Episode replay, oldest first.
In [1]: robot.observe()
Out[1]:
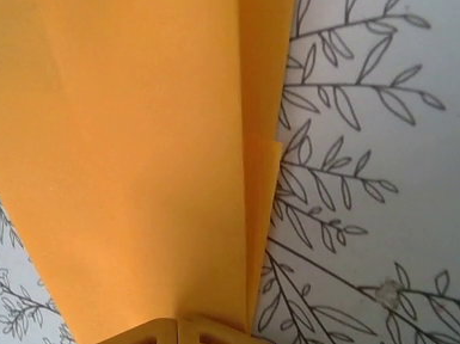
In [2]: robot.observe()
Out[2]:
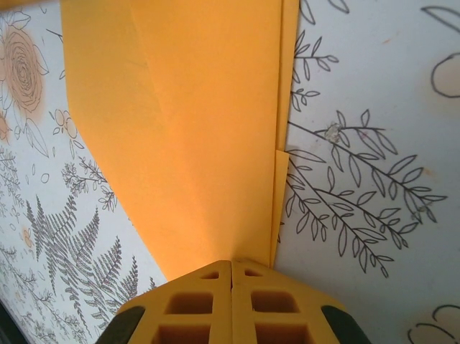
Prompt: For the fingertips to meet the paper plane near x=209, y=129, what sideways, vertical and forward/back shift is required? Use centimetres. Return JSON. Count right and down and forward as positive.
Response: {"right_cm": -0.7, "down_cm": -4.6, "forward_cm": 1.3}

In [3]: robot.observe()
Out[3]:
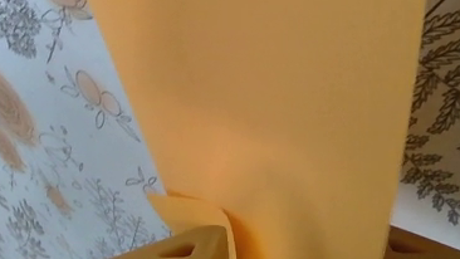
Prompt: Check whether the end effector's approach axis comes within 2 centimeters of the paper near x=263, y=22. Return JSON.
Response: {"value": false}

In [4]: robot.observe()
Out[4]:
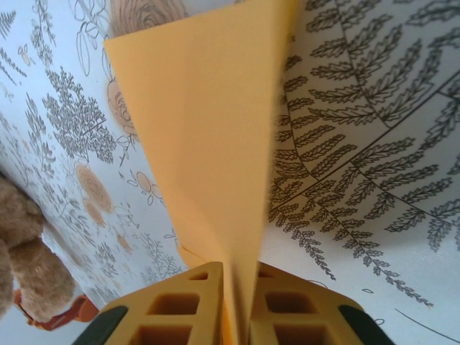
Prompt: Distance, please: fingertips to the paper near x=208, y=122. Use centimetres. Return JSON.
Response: {"value_cm": 5.0}

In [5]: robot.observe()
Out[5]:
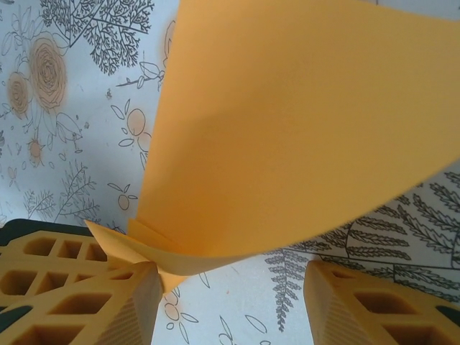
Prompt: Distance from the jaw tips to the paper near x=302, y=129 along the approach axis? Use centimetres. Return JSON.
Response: {"value_cm": 1.0}

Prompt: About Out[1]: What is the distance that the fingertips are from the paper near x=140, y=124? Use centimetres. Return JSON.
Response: {"value_cm": 4.4}

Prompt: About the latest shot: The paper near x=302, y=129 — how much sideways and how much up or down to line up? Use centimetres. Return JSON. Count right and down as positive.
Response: {"right_cm": 2.0, "down_cm": -4.7}

